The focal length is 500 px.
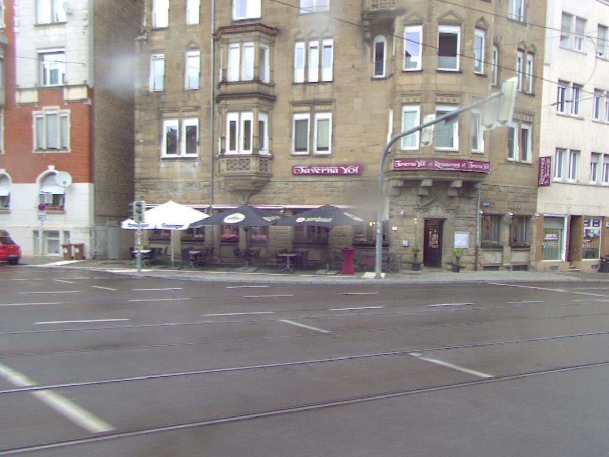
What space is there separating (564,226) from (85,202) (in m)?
27.6

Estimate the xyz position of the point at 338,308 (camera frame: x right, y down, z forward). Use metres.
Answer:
(0.72, 1.66, 10.97)

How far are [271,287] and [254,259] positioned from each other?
11514 millimetres

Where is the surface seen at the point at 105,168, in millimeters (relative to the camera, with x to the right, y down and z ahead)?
(-12179, -3506, 30255)

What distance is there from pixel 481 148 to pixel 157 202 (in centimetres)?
1573

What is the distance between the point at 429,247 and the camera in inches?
1032

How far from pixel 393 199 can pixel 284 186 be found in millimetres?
5521

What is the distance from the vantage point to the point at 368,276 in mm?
19301

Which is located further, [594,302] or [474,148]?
[474,148]

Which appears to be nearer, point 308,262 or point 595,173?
point 308,262

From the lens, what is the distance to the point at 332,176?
1009 inches

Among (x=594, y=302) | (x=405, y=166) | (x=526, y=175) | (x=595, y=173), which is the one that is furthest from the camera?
(x=595, y=173)

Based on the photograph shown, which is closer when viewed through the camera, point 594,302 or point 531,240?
point 594,302

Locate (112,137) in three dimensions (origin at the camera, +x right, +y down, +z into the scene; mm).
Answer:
(-11971, -5447, 30956)

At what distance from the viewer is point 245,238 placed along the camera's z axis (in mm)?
26581

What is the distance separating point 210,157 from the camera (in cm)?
2685

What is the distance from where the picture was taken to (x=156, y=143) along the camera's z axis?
27.5 m

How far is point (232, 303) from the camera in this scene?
10.8 m

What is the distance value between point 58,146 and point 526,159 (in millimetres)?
26224

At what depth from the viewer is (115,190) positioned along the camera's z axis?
103ft

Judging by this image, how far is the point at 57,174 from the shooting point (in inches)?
1102

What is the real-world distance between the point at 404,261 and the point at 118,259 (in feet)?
48.3

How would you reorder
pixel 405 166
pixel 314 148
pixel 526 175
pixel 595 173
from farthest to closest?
pixel 595 173 → pixel 526 175 → pixel 314 148 → pixel 405 166
